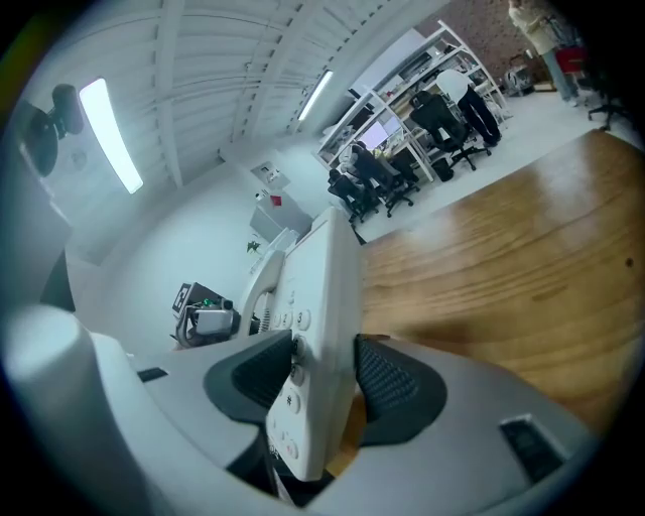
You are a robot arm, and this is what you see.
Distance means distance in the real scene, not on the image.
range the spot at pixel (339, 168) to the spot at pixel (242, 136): 1.97 m.
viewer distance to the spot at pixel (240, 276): 1.94 m.
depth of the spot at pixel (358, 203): 2.84 m.
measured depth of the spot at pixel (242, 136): 2.20 m.
